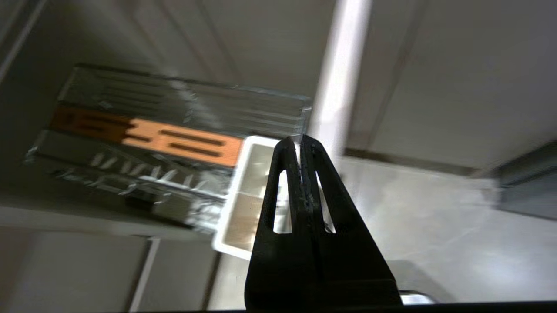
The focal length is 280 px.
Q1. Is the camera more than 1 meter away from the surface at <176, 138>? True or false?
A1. false

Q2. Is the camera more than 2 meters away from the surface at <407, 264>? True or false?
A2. false

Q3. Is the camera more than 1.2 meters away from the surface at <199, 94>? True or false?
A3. false

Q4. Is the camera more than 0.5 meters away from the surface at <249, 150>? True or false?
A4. false

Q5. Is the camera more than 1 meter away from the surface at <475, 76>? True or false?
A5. false

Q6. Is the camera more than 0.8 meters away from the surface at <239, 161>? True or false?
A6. false

